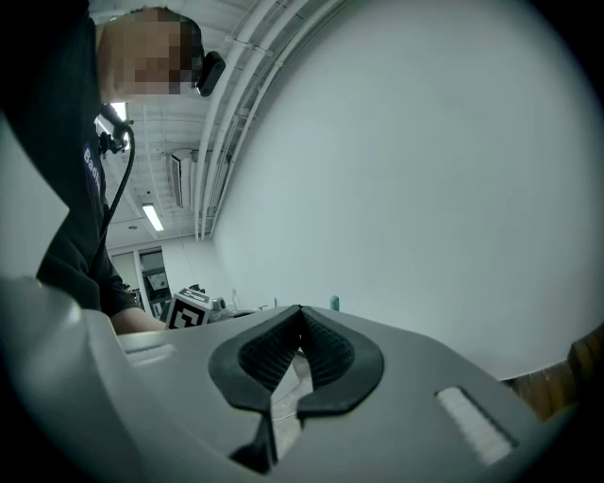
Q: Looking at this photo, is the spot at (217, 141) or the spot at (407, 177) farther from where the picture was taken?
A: The spot at (217, 141).
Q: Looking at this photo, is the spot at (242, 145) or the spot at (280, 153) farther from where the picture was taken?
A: The spot at (242, 145).
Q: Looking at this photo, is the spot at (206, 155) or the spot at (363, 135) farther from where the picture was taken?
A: The spot at (206, 155).
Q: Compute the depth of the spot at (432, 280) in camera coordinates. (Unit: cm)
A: 45.7 centimetres.
